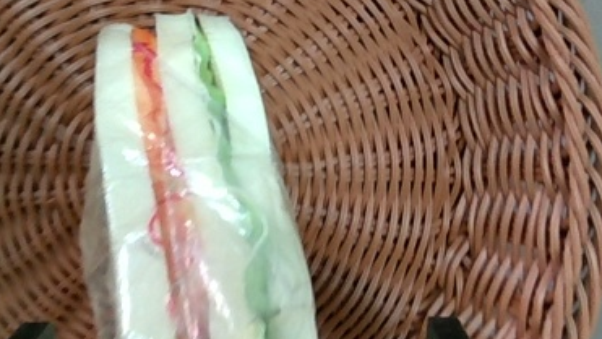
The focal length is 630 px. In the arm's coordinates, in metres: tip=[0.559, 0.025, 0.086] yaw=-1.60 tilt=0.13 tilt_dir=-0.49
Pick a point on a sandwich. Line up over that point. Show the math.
Sandwich: pixel (202, 268)
Where the gripper would land: (237, 300)
Offset right in the image ≈ -0.008 m
Offset up in the image ≈ 0.012 m
Image right, in the arm's axes = (cos(yaw), sin(yaw)) = (cos(-1.60), sin(-1.60)) = (-0.029, -1.000)
Image up, in the arm's axes = (-sin(yaw), cos(yaw)) = (1.000, -0.029)
Move = offset right * image right + offset up * image up = -0.008 * (-0.029, -1.000) + 0.012 * (1.000, -0.029) = (0.012, 0.008) m
Goal = tip + move = (0.559, 0.025) + (0.012, 0.008) = (0.571, 0.033) m
Length of the move = sqrt(0.012^2 + 0.008^2) = 0.014 m
Already lined up (within 0.02 m)? 0.014 < 0.02, so yes
